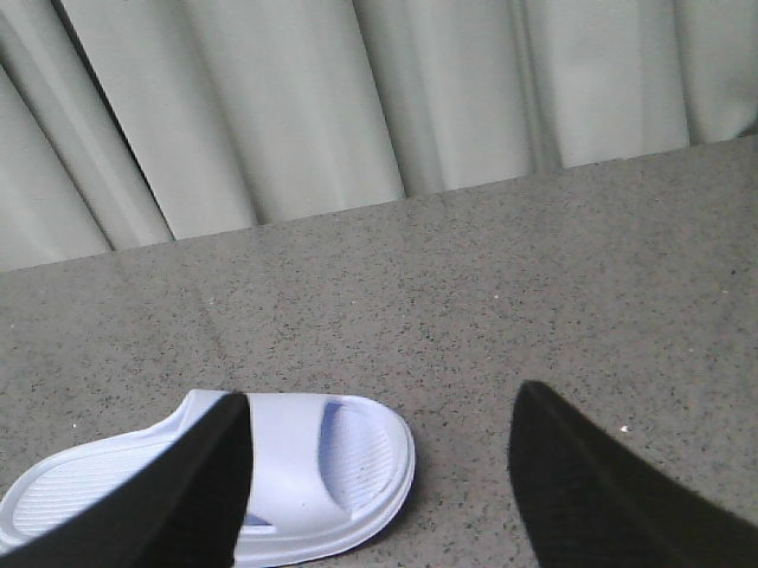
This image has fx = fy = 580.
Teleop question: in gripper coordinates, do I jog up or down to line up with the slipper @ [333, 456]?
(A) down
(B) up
(A)

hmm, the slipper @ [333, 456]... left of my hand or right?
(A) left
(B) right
(A)

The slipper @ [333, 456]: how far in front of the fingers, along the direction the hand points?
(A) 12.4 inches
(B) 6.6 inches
(B)

